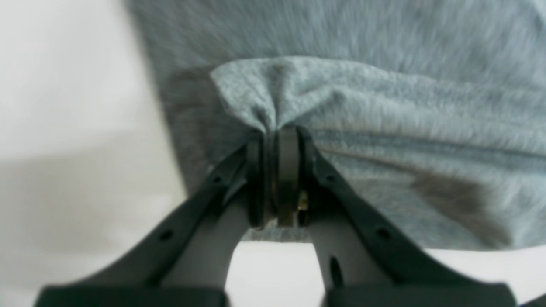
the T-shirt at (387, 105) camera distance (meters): 0.123
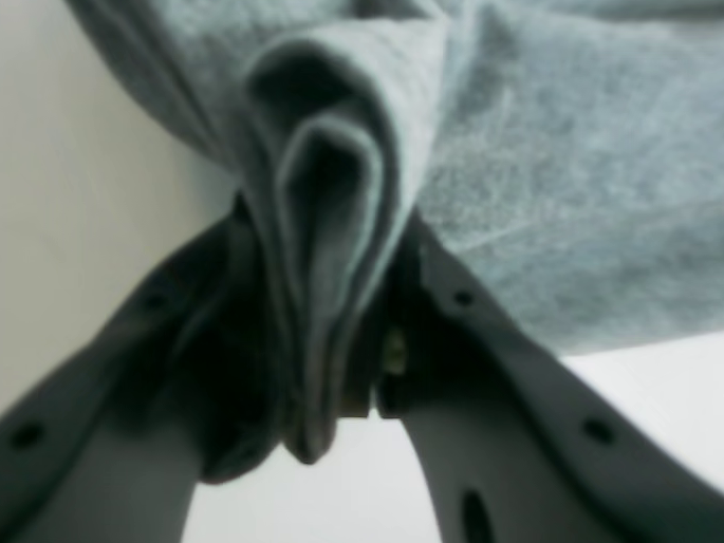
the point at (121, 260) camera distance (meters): 0.123
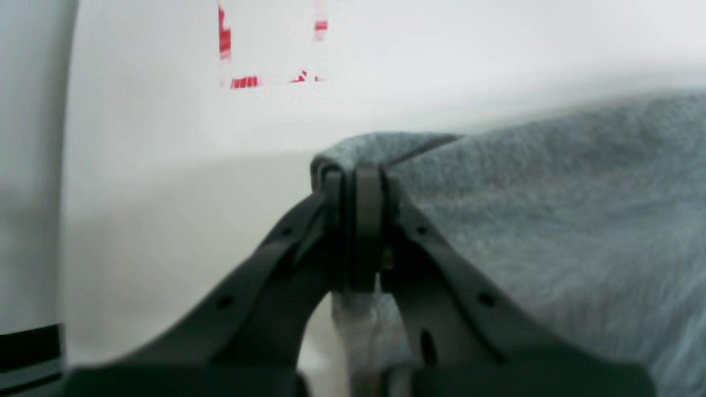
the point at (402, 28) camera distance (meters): 0.206
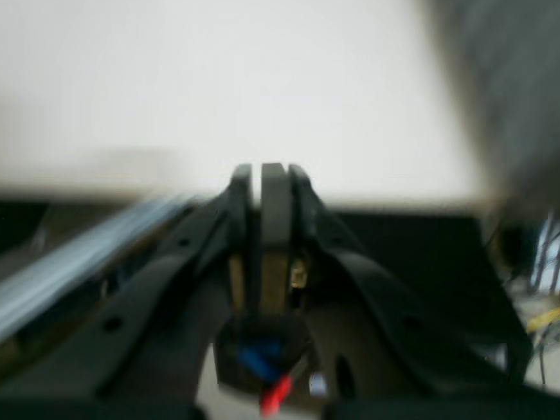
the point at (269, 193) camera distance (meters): 0.099
